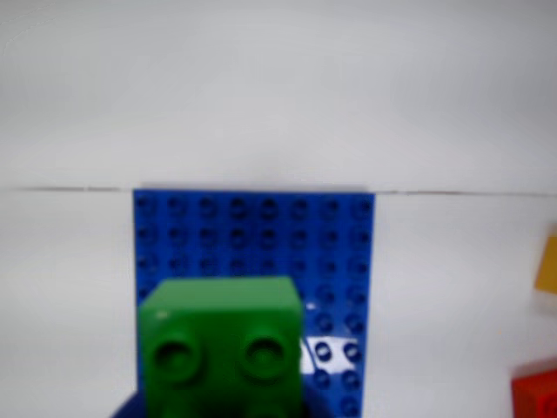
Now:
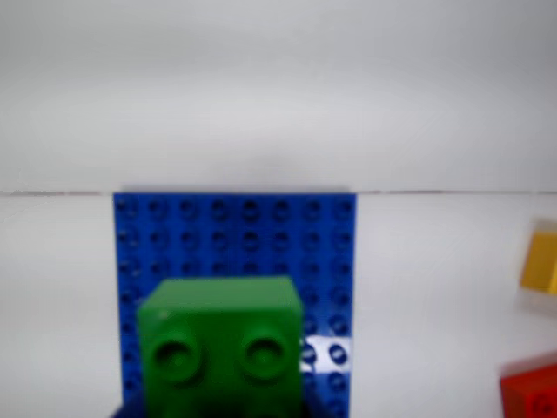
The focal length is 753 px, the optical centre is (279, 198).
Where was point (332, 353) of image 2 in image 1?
[347, 352]
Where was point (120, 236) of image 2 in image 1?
[139, 232]
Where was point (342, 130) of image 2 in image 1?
[361, 130]
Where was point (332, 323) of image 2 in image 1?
[347, 322]
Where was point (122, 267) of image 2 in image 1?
[140, 263]
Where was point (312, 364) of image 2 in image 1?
[326, 362]
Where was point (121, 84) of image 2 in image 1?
[142, 80]
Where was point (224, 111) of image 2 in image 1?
[245, 110]
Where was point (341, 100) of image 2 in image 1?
[361, 101]
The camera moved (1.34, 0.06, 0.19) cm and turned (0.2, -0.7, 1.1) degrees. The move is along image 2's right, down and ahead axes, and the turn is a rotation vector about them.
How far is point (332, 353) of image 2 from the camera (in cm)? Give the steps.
In image 1: (347, 352)
Lens distortion: small
Corrected for the turn = (347, 352) rotated by (-0.2, 0.7, -1.1) degrees = (359, 354)
Disparity in x = 359 - 332 = 27 px
Pixels from centre = 359 - 279 = 80 px
Depth = (focal length × move right - pixels from centre × move ahead) / disparity = (753 × 1.34 - 80 × 0.19) / 27 = (1009.02 - 15.2) / 27 = 993.82 / 27 = 36.8 cm
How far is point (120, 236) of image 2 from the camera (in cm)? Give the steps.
In image 1: (139, 232)
Lens distortion: small
Corrected for the turn = (139, 232) rotated by (-0.2, 0.7, -1.1) degrees = (149, 237)
Disparity in x = 149 - 120 = 29 px
Pixels from centre = 149 - 279 = -130 px
Depth = (focal length × move right - pixels from centre × move ahead) / disparity = (753 × 1.34 - (-130) × 0.19) / 29 = (1009.02 - (-24.7)) / 29 = 1033.72 / 29 = 35.6 cm
